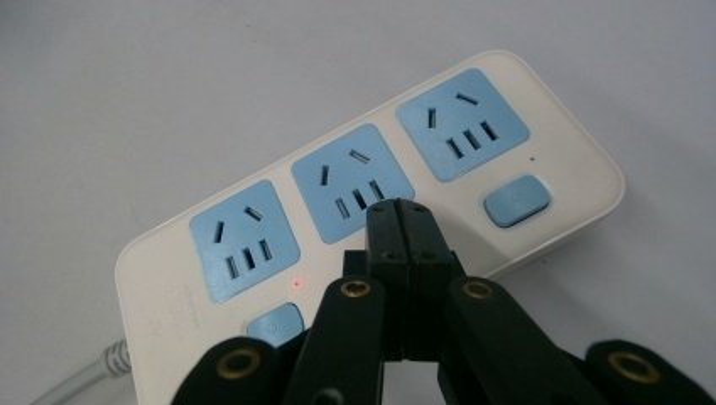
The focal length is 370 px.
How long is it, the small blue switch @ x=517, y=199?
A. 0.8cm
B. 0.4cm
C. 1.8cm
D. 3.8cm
C.
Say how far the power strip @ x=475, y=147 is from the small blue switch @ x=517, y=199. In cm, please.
2.2cm.
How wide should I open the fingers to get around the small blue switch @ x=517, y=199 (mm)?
11mm.
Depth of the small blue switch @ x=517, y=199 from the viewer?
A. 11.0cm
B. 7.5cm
A.
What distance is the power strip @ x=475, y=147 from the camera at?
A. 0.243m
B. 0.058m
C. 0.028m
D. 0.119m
D.
